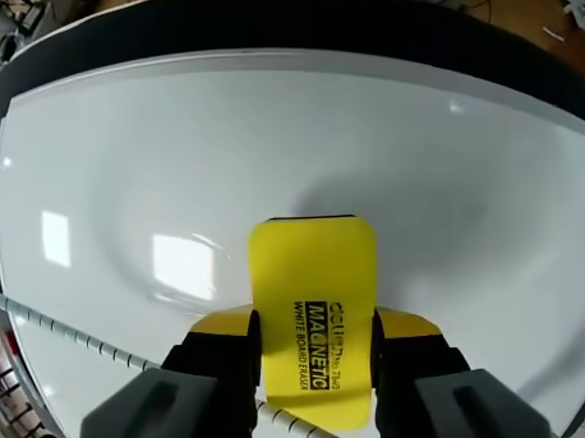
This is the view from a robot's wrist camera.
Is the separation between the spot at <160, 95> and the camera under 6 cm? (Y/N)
N.

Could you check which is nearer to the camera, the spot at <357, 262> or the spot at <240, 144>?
The spot at <357, 262>.

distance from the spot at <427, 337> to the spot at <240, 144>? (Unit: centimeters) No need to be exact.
13 cm.

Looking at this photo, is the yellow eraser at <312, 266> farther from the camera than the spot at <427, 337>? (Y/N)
Y.

